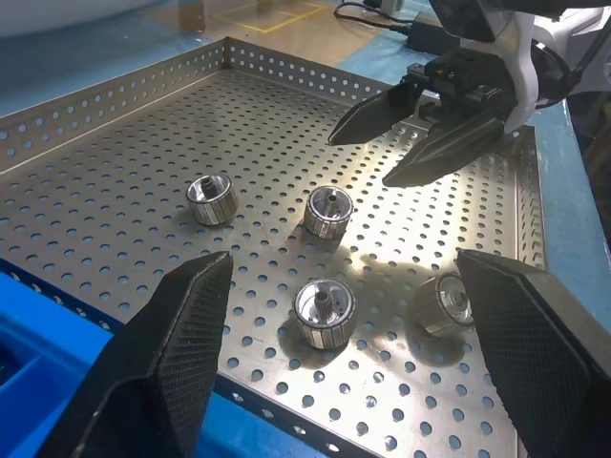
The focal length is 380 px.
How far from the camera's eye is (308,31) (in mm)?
696

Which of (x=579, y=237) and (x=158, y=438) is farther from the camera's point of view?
(x=579, y=237)

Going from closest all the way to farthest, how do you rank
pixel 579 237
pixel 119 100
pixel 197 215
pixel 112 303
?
pixel 112 303 → pixel 197 215 → pixel 579 237 → pixel 119 100

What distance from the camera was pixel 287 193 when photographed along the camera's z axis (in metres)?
0.319

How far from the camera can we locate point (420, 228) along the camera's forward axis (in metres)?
0.306

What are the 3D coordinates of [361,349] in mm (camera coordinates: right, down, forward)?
(32, 69, 217)

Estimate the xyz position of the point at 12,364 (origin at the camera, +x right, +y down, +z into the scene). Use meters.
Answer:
(-0.133, 0.060, 0.167)

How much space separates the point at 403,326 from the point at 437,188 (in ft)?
0.554

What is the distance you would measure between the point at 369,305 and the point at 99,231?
0.192 meters

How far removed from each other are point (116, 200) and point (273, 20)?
588 millimetres

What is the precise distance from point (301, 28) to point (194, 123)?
428mm

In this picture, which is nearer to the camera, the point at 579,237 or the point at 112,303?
the point at 112,303

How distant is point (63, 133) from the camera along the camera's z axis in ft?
1.064

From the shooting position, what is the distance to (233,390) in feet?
0.516

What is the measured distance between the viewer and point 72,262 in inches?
9.30

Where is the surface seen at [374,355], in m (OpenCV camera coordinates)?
(0.040, 0.072, 0.215)

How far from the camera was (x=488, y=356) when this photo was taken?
3.42 inches

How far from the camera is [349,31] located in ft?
2.421

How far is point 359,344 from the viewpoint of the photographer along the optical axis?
0.220m

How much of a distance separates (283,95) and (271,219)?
0.238 metres

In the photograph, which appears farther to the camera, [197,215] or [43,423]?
[197,215]

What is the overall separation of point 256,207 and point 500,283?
23.4 cm

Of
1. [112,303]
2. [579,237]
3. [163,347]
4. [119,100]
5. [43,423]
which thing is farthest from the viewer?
[119,100]
